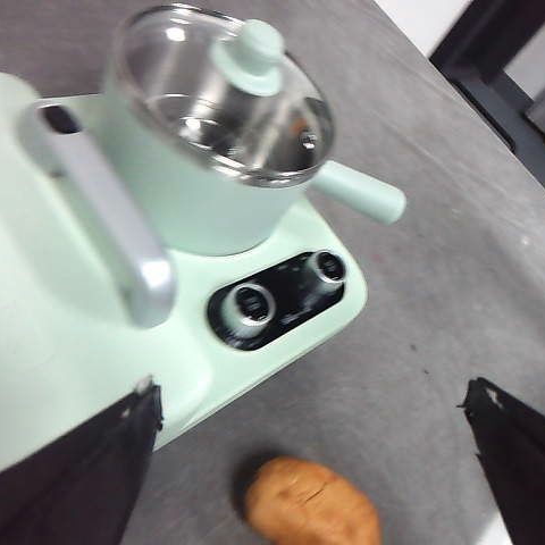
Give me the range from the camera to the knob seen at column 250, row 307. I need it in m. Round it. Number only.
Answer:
0.35
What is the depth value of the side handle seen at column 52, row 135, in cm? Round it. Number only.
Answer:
28
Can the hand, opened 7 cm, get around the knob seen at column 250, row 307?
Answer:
yes
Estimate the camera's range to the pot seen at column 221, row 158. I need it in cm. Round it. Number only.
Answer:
30
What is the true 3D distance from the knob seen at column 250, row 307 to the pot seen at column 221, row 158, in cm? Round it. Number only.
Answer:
10
